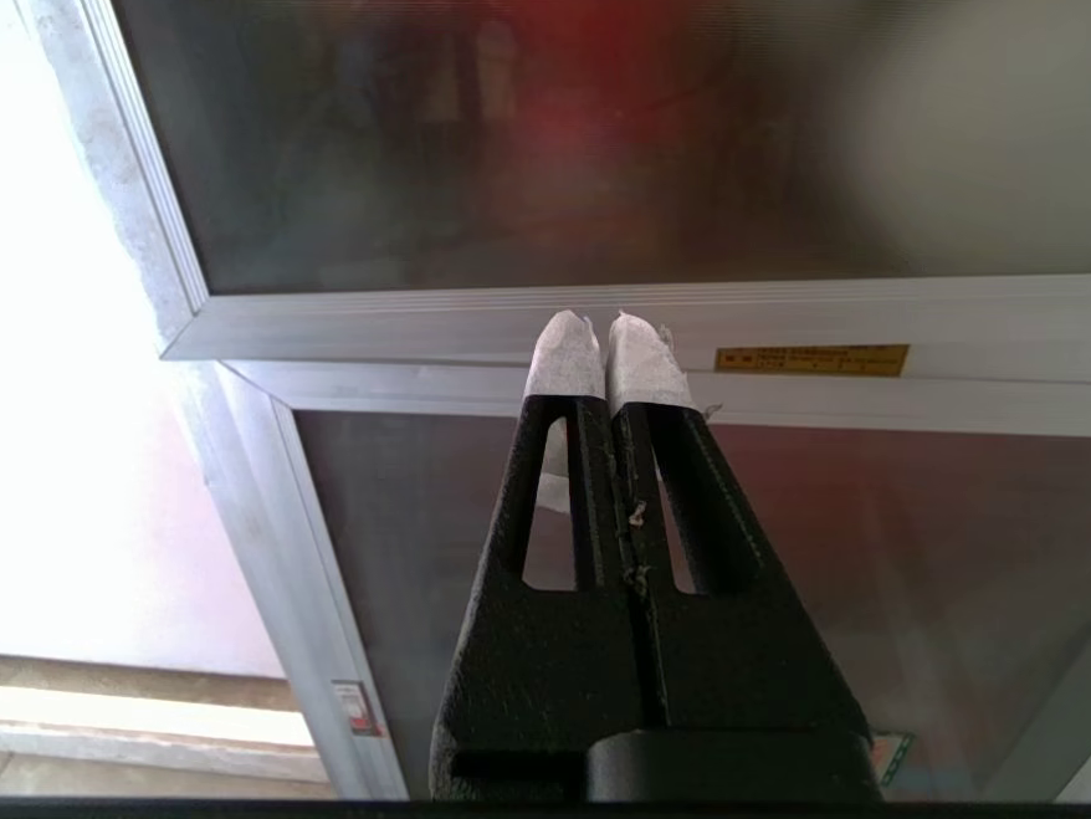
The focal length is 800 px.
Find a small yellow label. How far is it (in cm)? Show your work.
Position in the image: (874, 361)
Opposite edges: (716, 361), (905, 361)
Span in the image = 905 - 716 = 189 px
Actual span ≈ 8.7 cm
Depth = focal length × actual span / span in the image = 800 × 8.7 / 189 = 36.8 cm
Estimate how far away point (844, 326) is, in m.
0.367
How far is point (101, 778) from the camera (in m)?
1.174
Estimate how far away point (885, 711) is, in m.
0.563
